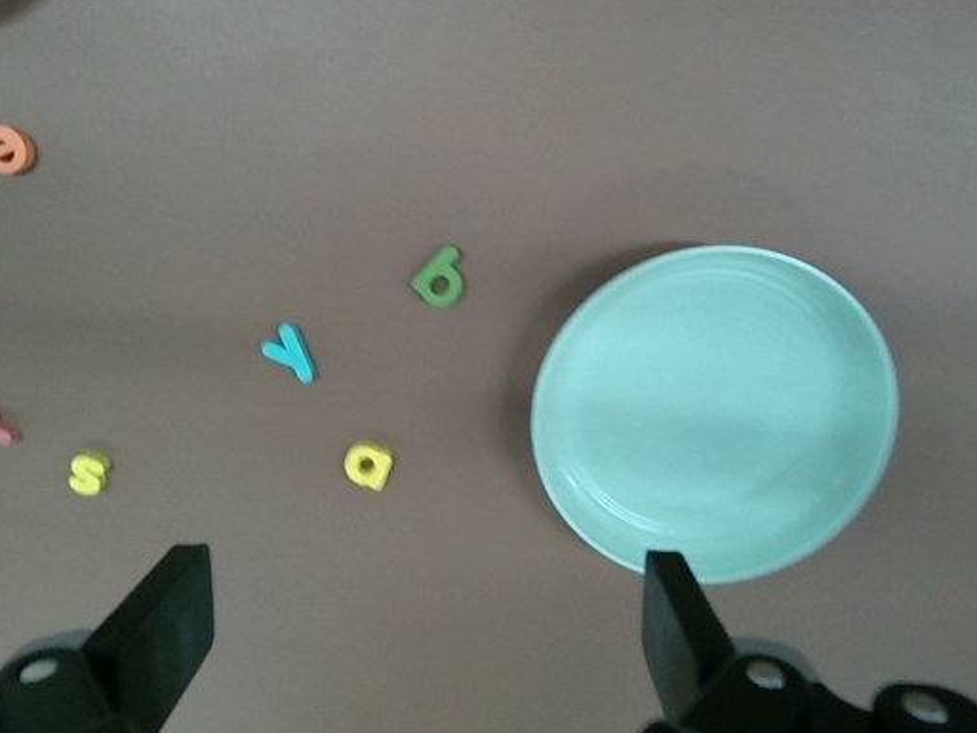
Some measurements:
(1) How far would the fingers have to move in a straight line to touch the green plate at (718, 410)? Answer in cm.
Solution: The green plate at (718, 410) is 30.0 centimeters away.
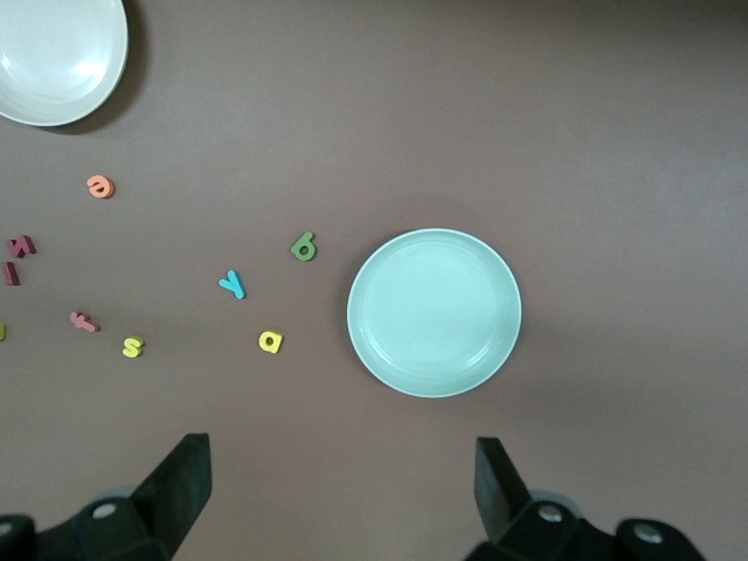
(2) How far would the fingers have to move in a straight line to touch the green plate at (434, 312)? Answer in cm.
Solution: The green plate at (434, 312) is 38.4 centimeters away.
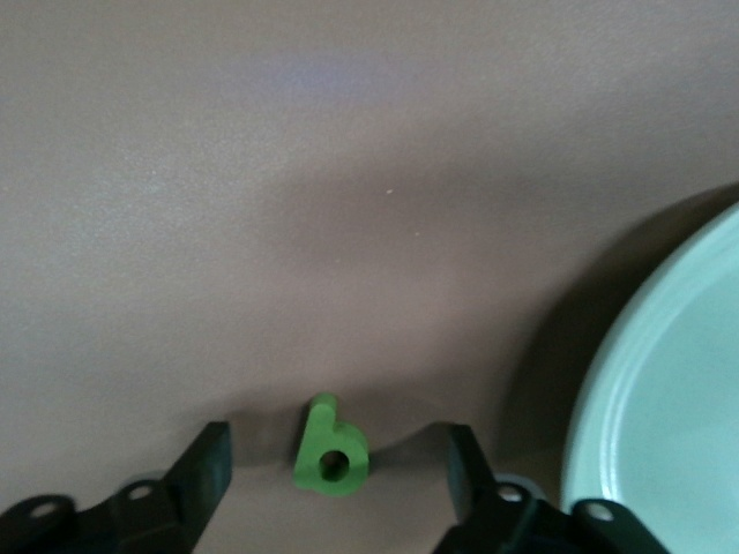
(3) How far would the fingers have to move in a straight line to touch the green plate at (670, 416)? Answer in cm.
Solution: The green plate at (670, 416) is 11.2 centimeters away.
